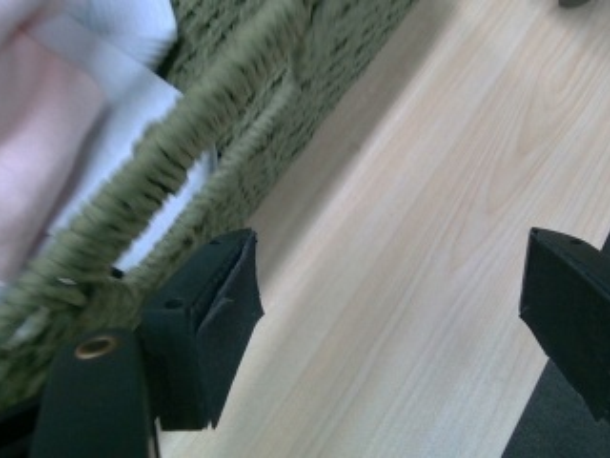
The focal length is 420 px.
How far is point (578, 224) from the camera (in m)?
0.241
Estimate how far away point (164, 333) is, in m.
0.066
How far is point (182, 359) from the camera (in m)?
0.067
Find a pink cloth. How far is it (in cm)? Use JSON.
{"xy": [23, 100], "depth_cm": 14.9}
